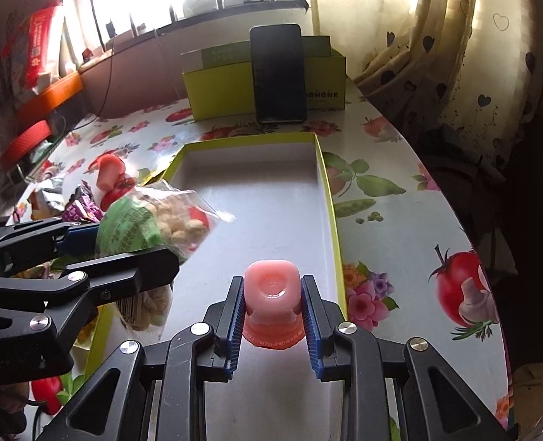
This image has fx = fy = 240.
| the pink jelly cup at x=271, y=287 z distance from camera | 98mm |
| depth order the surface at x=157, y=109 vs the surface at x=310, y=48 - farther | the surface at x=157, y=109 |
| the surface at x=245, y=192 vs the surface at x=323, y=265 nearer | the surface at x=323, y=265 |
